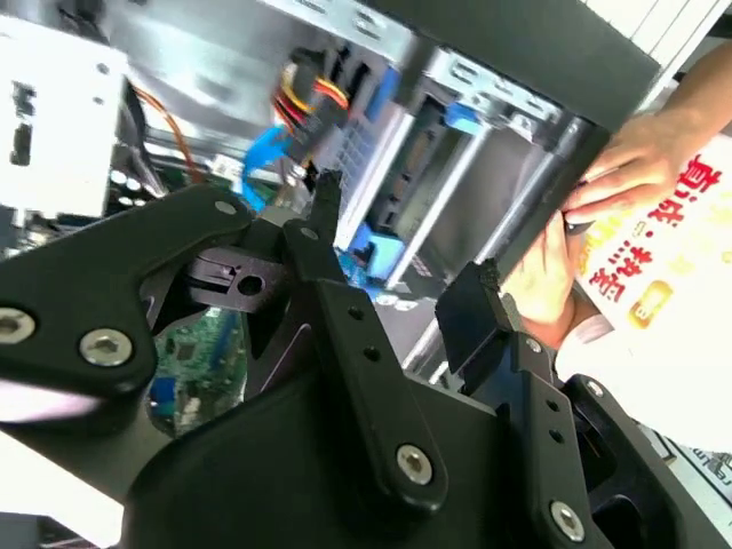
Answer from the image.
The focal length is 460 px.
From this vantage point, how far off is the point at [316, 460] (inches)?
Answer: It's 2.6 in away.
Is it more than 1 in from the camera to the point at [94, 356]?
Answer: yep
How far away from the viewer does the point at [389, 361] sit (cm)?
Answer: The point at [389, 361] sits about 8.0 cm away.
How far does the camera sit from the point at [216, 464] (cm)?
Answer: It's about 5.8 cm away.
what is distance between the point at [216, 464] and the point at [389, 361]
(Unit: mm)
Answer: About 33 mm, straight-line.
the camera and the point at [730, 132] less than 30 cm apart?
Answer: nope
